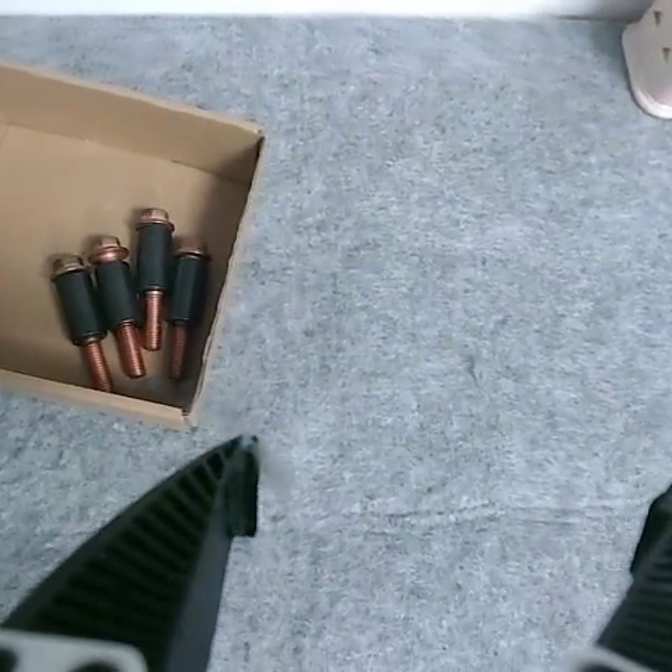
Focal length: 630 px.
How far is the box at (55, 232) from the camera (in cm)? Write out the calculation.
True size: about 15.3 cm
Endpoints: (18, 385), (92, 84)
Size in pixels = sqrt((92 - 18)^2 + (385 - 84)^2) = 310 px
Distance = focal length * true size / size in pixels = 630 * 15.3 / 310 = 31.1 cm
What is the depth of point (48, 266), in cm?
33.5
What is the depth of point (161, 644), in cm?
8.0
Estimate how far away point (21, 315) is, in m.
0.328
